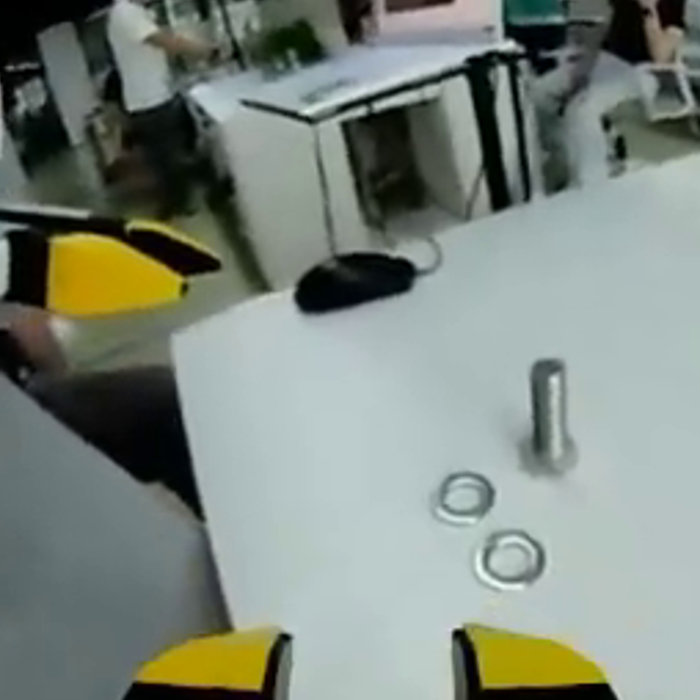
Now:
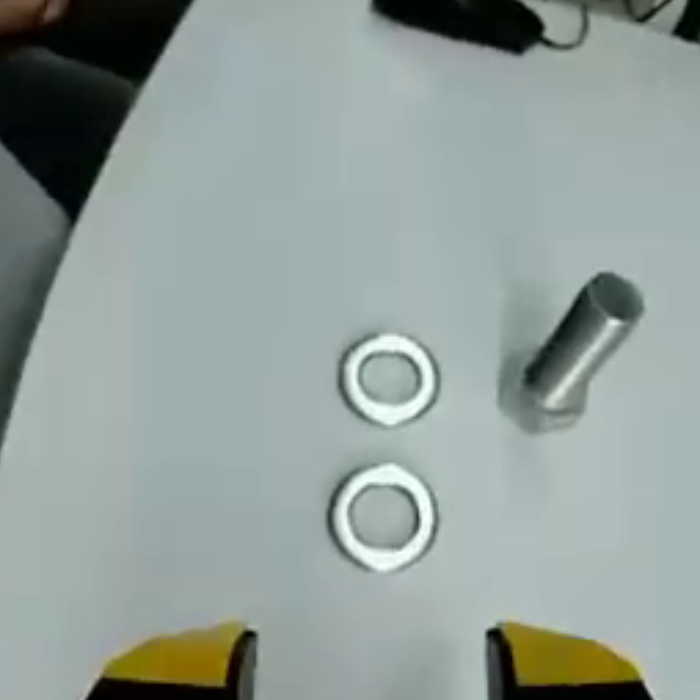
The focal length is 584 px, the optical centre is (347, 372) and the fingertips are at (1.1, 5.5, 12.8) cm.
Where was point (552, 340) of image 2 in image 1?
[534, 418]
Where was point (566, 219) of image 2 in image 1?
[501, 359]
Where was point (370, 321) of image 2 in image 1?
[430, 478]
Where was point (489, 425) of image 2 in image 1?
[532, 488]
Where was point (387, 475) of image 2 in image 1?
[498, 542]
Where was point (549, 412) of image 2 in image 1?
[559, 458]
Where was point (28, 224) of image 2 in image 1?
[178, 531]
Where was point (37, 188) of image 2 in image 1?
[175, 502]
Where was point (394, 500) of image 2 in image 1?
[511, 552]
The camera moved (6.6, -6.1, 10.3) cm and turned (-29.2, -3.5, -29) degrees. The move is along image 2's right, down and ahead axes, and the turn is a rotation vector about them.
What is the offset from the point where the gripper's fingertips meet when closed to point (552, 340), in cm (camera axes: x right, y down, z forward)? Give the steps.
Match in image 1: (534, 418)
Lens distortion: too large to triangulate
Depth ~ 17.6 cm
Right of the camera ~ 6.4 cm
Down from the camera ~ -1.0 cm
From the fingertips = (right, down, depth) - fingertips = (6.4, -1.0, 17.6) - (1.1, 5.5, 12.8) = (5.3, -6.5, 4.8) cm
Between the fingers? no
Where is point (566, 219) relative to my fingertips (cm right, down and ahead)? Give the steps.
Match in image 1: (501, 359)
Lens distortion: too large to triangulate
Depth ~ 25.4 cm
Right of the camera ~ 10.3 cm
Down from the camera ~ -7.2 cm
From the fingertips = (right, down, depth) - fingertips = (10.3, -7.2, 25.4) - (1.1, 5.5, 12.8) = (9.2, -12.7, 12.6) cm
Between the fingers? no
